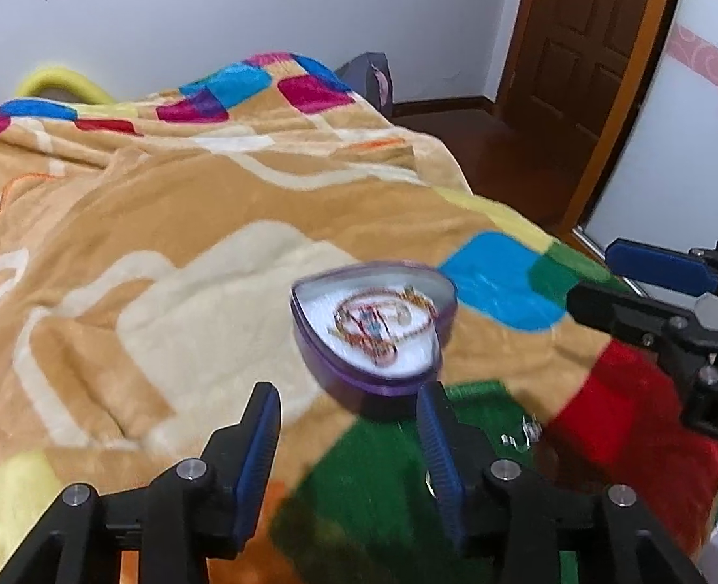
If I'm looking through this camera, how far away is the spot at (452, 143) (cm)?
That's 172.6 centimeters.
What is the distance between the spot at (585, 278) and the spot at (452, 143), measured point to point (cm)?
~157.8 centimeters
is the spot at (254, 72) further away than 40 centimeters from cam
Yes.
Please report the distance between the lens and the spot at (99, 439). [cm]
The spot at (99, 439) sits about 17.0 centimeters away.
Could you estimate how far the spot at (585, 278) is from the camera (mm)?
Roughly 317 millimeters.
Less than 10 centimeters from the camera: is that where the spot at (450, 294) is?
No.
